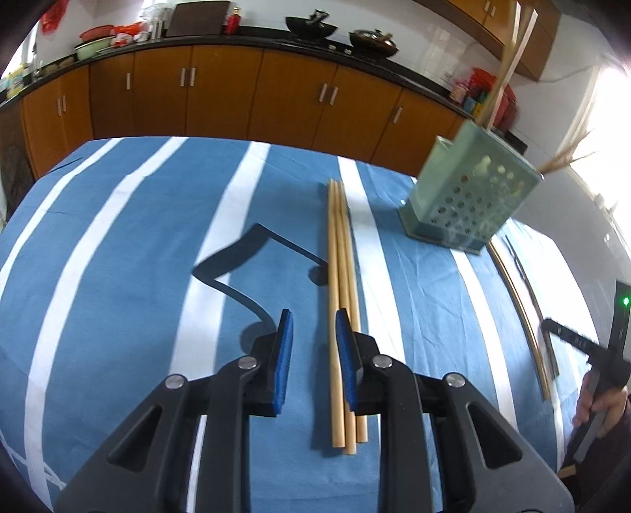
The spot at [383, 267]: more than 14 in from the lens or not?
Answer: no
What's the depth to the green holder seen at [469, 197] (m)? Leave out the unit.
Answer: 0.209
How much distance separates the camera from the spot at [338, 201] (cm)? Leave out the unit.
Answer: 25.5
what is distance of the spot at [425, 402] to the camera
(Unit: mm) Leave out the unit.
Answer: 64
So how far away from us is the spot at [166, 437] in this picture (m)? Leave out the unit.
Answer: 0.041
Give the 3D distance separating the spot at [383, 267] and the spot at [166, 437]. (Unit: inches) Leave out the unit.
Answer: 8.0
